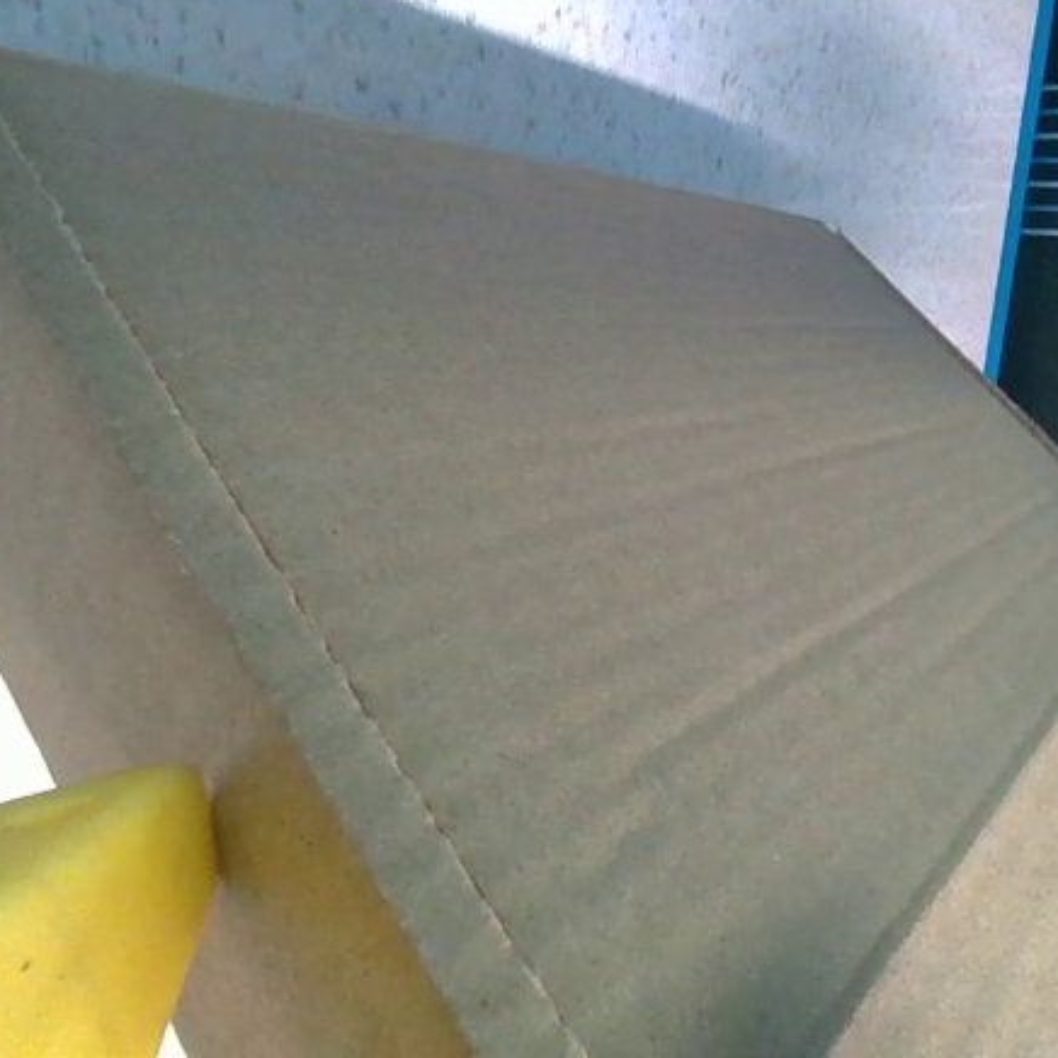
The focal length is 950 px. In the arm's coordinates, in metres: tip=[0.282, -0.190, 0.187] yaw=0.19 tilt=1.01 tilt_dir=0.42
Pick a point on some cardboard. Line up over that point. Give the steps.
Cardboard: pixel (651, 663)
Where the gripper would land: (620, 795)
Offset right in the picture: about 0.019 m
Offset up in the picture: about 0.003 m
Picture right, in the arm's axes = (cos(yaw), sin(yaw)) = (cos(0.19), sin(0.19)) = (0.982, 0.189)
Picture up, in the arm's axes = (-sin(yaw), cos(yaw)) = (-0.189, 0.982)
Move = offset right * picture right + offset up * picture up = 0.019 * (0.982, 0.189) + 0.003 * (-0.189, 0.982) = (0.018, 0.007) m
New position = tip + move = (0.282, -0.190) + (0.018, 0.007) = (0.300, -0.183) m
Length of the move = sqrt(0.018^2 + 0.007^2) = 0.019 m
Lined up before moving (within 0.02 m)? 0.019 < 0.02, so yes
